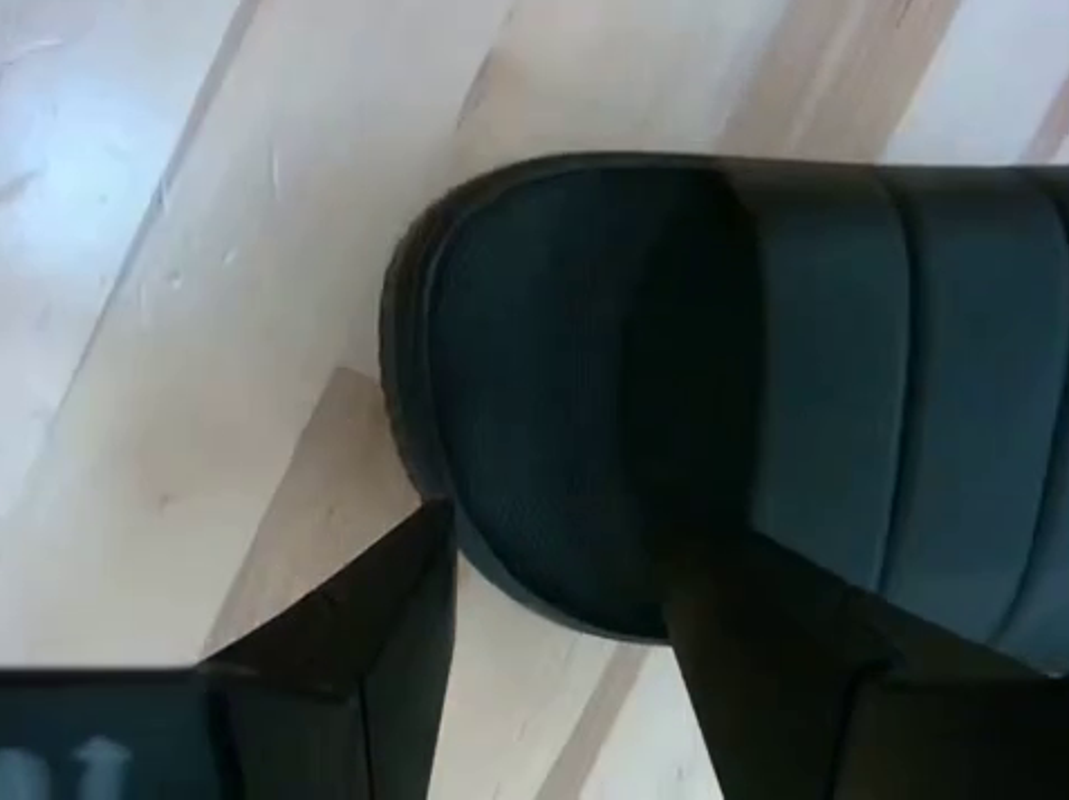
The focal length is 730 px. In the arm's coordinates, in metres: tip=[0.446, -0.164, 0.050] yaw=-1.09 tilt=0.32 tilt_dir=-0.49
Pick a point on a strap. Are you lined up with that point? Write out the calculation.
Strap: at (547, 563)
Spot straight below the gripper: (515, 485)
Offset right in the image ≈ 0.006 m
Offset up in the image ≈ -0.015 m
Image right, in the arm's axes = (cos(yaw), sin(yaw)) = (cos(-1.09), sin(-1.09)) = (0.462, -0.887)
Image up, in the arm's axes = (-sin(yaw), cos(yaw)) = (0.887, 0.462)
Move = offset right × image right + offset up × image up = 0.006 × (0.462, -0.887) + (-0.015) × (0.887, 0.462) = (-0.011, -0.012) m
Goal = tip + move = (0.446, -0.164) + (-0.011, -0.012) = (0.435, -0.176) m
Length of the move = √((-0.011)² + (-0.012)²) = 0.016 m
Lined up (within 0.02 m)? 0.016 < 0.02, so yes
